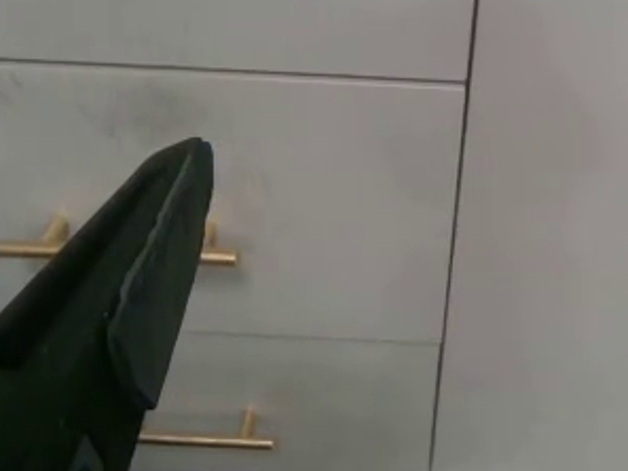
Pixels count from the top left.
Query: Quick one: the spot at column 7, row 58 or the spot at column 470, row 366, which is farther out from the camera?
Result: spot at column 470, row 366
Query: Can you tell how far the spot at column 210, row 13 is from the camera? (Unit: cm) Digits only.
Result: 32.4
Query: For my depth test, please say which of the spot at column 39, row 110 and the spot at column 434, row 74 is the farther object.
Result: spot at column 39, row 110
